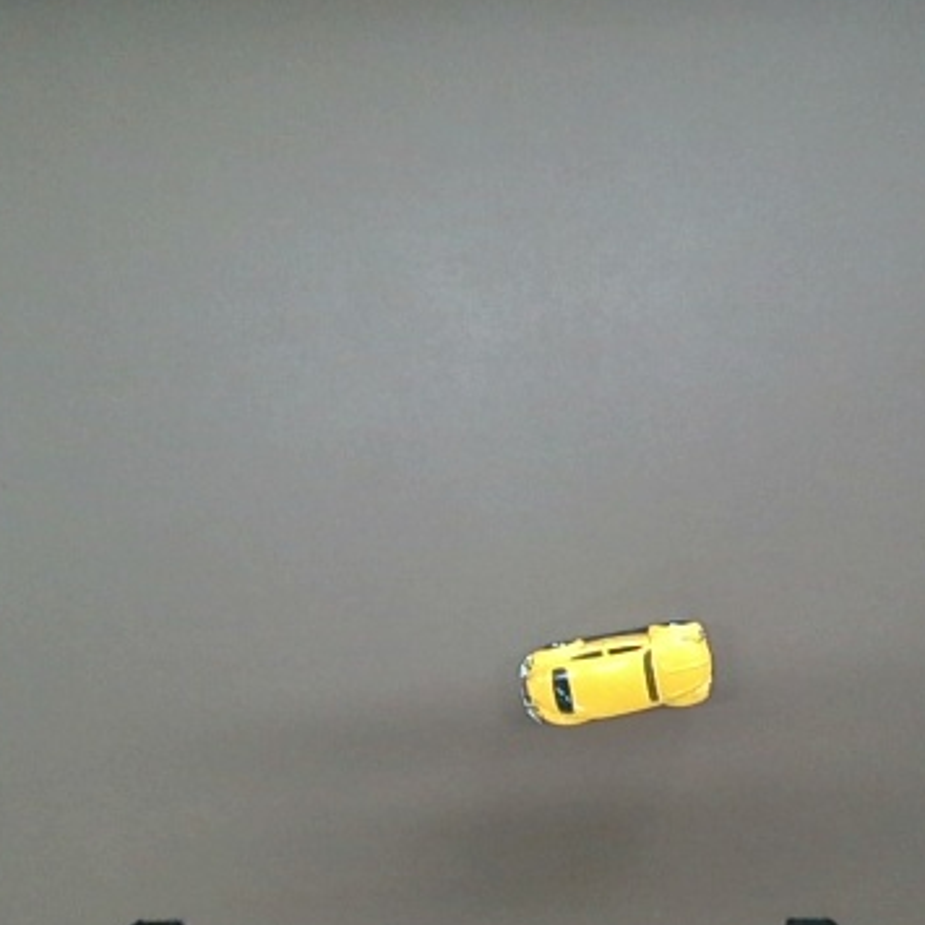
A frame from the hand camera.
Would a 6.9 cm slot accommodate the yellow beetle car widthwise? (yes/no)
Yes
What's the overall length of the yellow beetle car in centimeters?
10.8 cm
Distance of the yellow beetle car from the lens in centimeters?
56.3 cm
